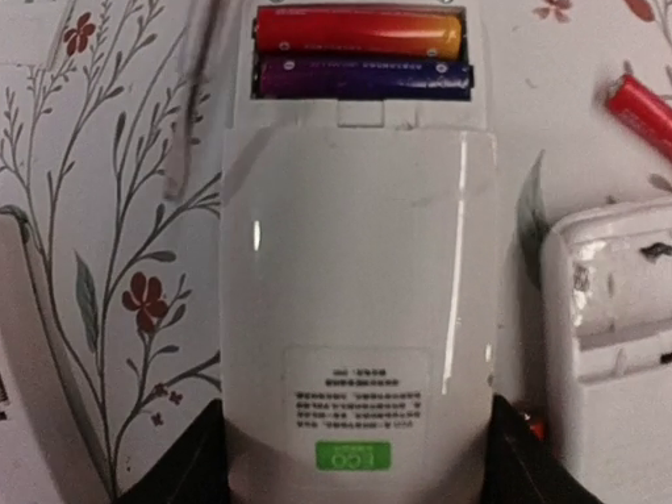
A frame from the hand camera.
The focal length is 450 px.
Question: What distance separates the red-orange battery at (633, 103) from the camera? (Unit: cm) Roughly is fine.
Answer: The distance from the camera to the red-orange battery at (633, 103) is 9 cm.

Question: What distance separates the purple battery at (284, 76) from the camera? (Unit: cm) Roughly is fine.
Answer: The distance from the camera to the purple battery at (284, 76) is 9 cm.

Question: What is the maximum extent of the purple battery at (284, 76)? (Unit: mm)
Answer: The longest visible dimension of the purple battery at (284, 76) is 43 mm.

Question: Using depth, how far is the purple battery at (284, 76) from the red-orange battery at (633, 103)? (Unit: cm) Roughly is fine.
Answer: In the real scene, the purple battery at (284, 76) and the red-orange battery at (633, 103) are separated by 8 cm, point to point.

